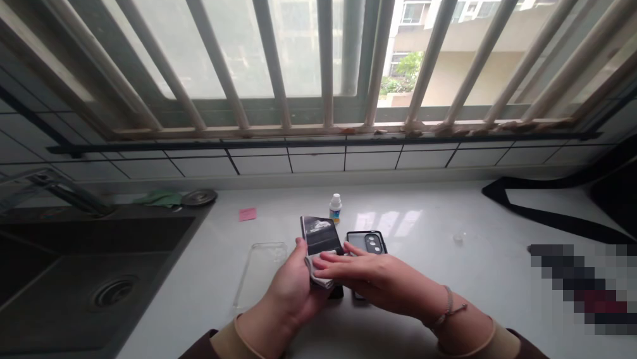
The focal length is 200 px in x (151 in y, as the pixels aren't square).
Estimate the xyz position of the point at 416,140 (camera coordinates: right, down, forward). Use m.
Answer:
(0.254, -0.132, 0.519)

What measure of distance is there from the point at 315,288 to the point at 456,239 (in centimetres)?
33.5

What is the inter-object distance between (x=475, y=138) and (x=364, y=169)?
0.299 meters

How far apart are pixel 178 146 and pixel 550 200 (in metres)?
0.959

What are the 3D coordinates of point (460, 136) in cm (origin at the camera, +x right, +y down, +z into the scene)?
(36.0, -14.6, 50.3)

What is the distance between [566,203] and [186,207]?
99.3cm

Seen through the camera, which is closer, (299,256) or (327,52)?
(299,256)

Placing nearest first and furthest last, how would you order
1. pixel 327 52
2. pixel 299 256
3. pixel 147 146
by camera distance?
pixel 299 256 → pixel 327 52 → pixel 147 146

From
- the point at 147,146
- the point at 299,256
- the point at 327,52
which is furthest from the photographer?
the point at 147,146

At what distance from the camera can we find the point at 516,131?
0.498 metres

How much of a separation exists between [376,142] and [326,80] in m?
0.212

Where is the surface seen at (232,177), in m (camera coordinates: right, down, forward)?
(-0.242, -0.007, 0.596)

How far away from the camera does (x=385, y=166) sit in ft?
1.884

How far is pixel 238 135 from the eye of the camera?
509mm

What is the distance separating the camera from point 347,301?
318 mm

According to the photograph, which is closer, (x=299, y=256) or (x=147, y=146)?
(x=299, y=256)

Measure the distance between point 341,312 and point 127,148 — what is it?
2.181ft

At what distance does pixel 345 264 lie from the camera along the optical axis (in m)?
0.264

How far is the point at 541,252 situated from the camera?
13.97 inches

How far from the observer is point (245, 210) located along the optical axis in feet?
1.694

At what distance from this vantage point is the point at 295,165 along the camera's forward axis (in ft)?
1.870

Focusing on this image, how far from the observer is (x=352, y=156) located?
21.79 inches
